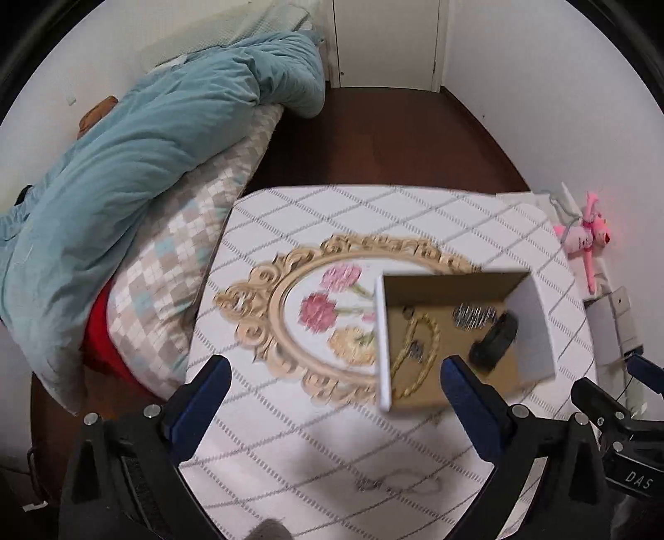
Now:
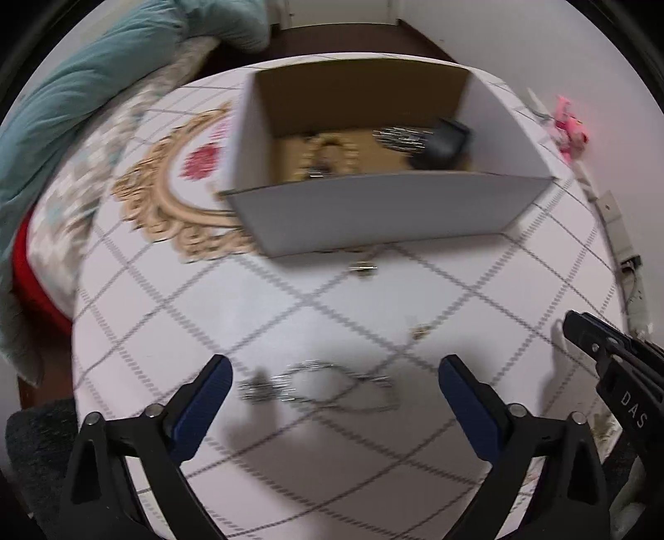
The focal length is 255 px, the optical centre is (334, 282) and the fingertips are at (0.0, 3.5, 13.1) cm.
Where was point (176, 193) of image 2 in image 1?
[295, 338]
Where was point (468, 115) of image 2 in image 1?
[517, 303]
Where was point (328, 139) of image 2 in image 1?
[420, 318]
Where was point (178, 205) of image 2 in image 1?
[299, 350]
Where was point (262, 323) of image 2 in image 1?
[373, 448]
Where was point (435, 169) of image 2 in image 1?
[488, 367]
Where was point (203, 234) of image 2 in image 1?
[326, 384]
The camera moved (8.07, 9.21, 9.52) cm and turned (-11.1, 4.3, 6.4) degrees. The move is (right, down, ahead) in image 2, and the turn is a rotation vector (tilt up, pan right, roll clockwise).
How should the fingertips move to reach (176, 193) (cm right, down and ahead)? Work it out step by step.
Match in image 1: (295, 338)
Lens distortion: too large to triangulate
Estimated depth ≈ 18.3 cm
Right of the camera ≈ -13.8 cm
Down from the camera ≈ -7.8 cm
Offset = (right, down, depth) − fingertips = (-13.8, -7.8, 18.3) − (0.0, 3.5, 13.1) = (-13.8, -11.3, 5.2) cm
Between the fingers? no
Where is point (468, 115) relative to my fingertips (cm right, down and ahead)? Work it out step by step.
Match in image 1: (517, 303)
Lens distortion: too large to triangulate
Estimated depth ≈ 15.8 cm
Right of the camera ≈ 11.3 cm
Down from the camera ≈ -14.1 cm
Offset = (right, down, depth) − fingertips = (11.3, -14.1, 15.8) − (0.0, 3.5, 13.1) = (11.3, -17.6, 2.7) cm
Between the fingers? no
